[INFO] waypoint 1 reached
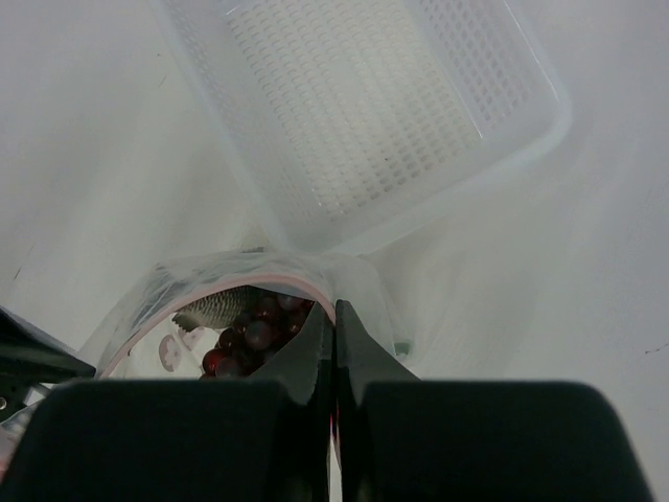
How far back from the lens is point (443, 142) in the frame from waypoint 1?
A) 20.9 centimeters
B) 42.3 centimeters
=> B
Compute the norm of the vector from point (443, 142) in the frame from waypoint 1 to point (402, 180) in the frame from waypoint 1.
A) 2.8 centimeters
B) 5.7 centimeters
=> B
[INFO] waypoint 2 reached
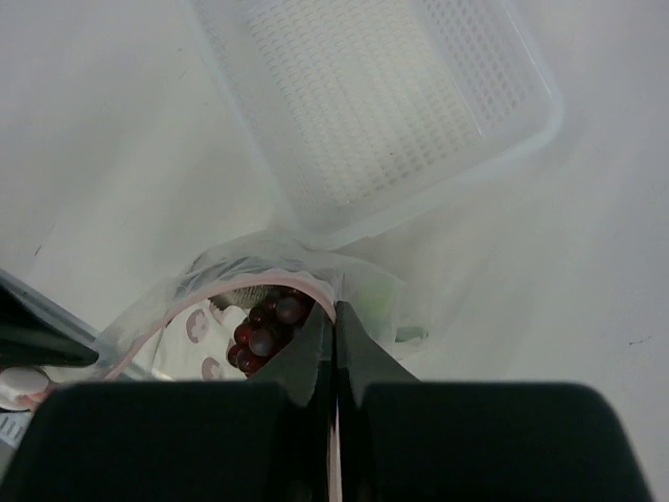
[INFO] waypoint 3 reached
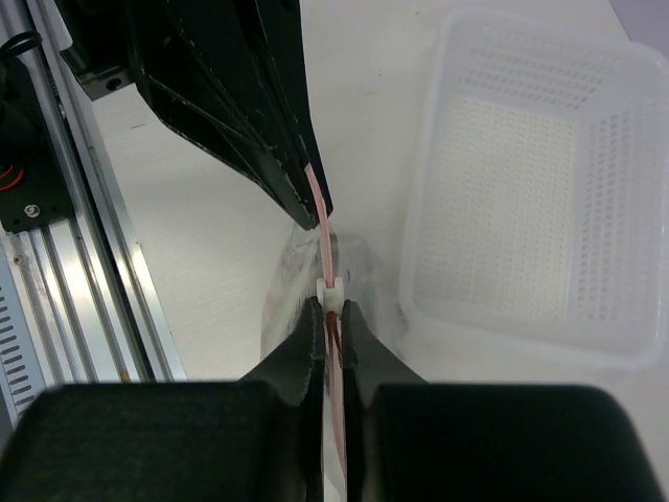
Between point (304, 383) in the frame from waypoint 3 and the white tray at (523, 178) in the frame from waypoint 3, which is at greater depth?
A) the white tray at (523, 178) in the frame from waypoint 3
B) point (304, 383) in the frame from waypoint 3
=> A
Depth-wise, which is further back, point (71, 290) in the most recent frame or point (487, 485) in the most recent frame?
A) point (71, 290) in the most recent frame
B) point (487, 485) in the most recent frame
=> A
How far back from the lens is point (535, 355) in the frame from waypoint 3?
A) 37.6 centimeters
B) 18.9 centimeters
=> A
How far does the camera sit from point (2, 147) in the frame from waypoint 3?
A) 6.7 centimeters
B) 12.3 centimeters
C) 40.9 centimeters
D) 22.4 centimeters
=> C
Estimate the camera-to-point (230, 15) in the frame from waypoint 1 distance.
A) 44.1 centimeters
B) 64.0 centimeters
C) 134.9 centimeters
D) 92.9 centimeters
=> A
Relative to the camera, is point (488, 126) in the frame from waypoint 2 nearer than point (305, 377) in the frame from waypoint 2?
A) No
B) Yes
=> A
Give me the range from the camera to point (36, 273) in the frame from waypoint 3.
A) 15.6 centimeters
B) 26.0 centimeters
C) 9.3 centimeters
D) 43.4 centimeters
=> D
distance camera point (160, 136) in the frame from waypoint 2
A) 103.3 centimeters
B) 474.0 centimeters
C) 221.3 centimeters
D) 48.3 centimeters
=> D
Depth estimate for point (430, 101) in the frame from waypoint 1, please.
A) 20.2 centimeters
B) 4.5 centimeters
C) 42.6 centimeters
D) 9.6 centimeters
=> C
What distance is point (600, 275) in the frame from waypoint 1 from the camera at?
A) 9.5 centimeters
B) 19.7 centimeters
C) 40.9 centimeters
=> C
